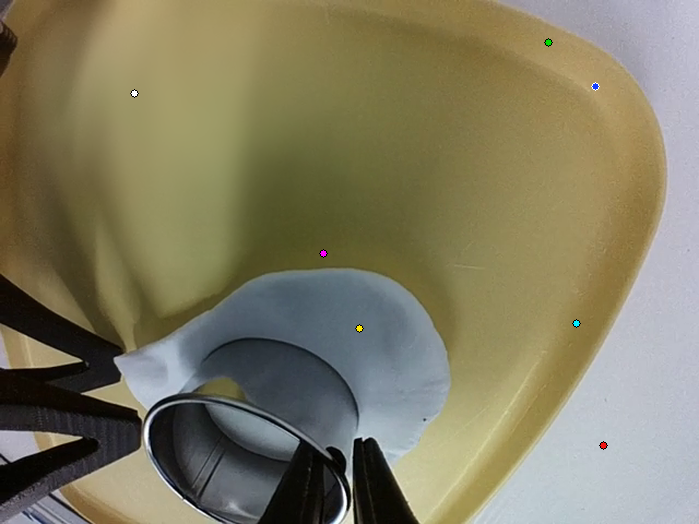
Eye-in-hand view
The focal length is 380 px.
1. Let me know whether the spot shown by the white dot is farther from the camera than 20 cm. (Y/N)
N
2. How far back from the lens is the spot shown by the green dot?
Around 7.3 cm.
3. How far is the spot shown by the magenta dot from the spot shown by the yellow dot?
I'd say 2.2 cm.
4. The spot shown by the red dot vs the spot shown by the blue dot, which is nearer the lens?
It looks like the spot shown by the blue dot is nearer.
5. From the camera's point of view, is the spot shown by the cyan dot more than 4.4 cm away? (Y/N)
Y
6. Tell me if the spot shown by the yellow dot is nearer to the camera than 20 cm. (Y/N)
Y
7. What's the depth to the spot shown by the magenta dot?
Roughly 10.1 cm from the viewpoint.
